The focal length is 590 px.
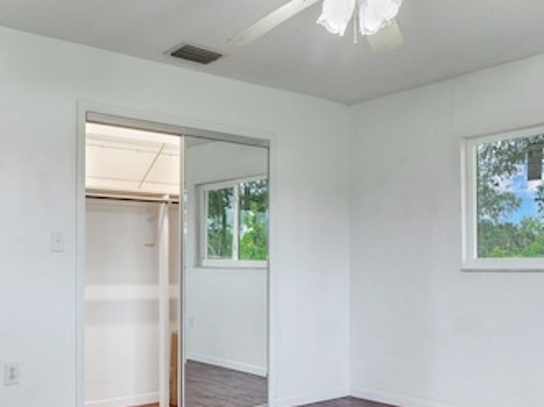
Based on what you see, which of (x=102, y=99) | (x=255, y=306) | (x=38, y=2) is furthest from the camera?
(x=255, y=306)

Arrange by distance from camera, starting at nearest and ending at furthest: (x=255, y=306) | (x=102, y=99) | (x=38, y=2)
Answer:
(x=38, y=2)
(x=102, y=99)
(x=255, y=306)

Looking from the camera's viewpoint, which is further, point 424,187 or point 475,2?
point 424,187

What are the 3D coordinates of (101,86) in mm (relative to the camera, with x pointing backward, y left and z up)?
(-3696, 1079, 731)

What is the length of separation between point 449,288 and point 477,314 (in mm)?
277

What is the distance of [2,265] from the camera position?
3175 mm

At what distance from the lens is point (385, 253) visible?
188 inches

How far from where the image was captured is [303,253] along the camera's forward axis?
4.71 metres

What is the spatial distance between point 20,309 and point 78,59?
155 centimetres

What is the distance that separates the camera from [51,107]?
3.47 m

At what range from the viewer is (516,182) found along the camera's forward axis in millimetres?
4166

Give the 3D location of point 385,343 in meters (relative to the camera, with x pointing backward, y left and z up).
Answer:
(-4.70, -0.90, -1.14)

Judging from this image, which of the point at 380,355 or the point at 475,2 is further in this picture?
the point at 380,355

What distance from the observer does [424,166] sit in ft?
15.1

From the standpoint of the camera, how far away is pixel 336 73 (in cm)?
429

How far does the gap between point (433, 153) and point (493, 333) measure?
4.55 feet

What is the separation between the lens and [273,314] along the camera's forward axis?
446 centimetres

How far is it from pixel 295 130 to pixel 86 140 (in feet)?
5.52

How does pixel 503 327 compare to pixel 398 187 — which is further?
pixel 398 187

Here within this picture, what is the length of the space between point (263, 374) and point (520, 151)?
7.87ft

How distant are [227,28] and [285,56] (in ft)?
1.94

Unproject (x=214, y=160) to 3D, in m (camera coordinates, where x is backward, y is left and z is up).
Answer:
(-4.28, 0.42, 0.31)

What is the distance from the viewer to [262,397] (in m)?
4.36
